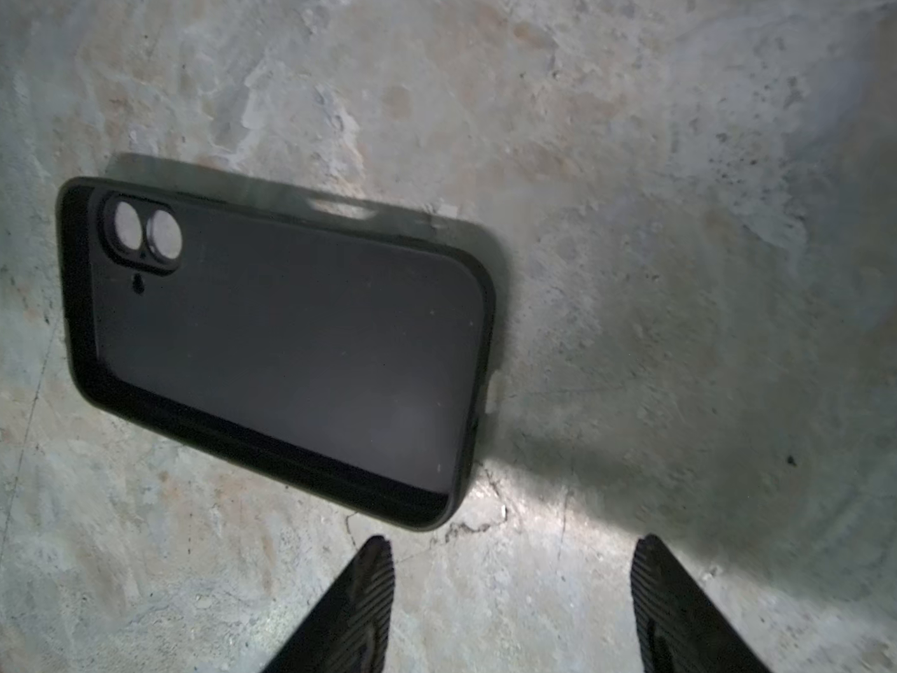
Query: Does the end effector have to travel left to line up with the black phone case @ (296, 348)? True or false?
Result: true
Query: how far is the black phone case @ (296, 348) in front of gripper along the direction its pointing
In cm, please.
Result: 5.4
